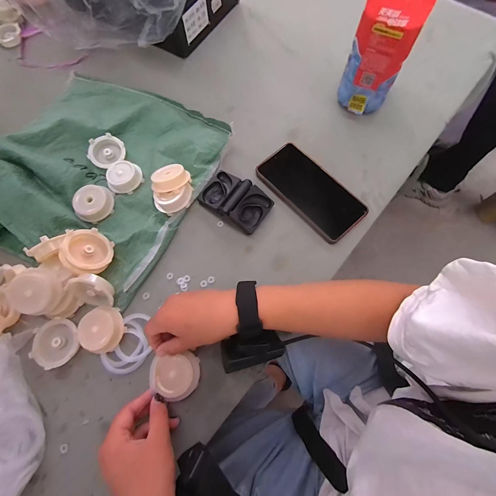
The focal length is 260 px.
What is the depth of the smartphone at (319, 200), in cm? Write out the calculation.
Edges: (272, 154), (351, 228)
Physical size across the view ≈ 16.3 cm
Size in the image = √((351 - 272)² + (228 - 154)²) = 108 px
Depth = focal length × physical size / size in the image = 260 × 16.3 / 108 = 39.2 cm
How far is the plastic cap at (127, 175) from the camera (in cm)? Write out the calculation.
Edges: (105, 177), (143, 177)
Physical size across the view ≈ 5.9 cm
Size in the image = 143 - 105 = 38 px
Depth = focal length × physical size / size in the image = 260 × 5.9 / 38 = 40.4 cm
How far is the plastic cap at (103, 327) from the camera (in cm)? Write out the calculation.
Edges: (77, 330), (125, 330)
Physical size across the view ≈ 6.2 cm
Size in the image = 125 - 77 = 48 px
Depth = focal length × physical size / size in the image = 260 × 6.2 / 48 = 33.6 cm
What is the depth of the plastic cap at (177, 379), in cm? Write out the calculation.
Edges: (149, 376), (200, 376)
Physical size across the view ≈ 6.2 cm
Size in the image = 200 - 149 = 51 px
Depth = focal length × physical size / size in the image = 260 × 6.2 / 51 = 31.6 cm
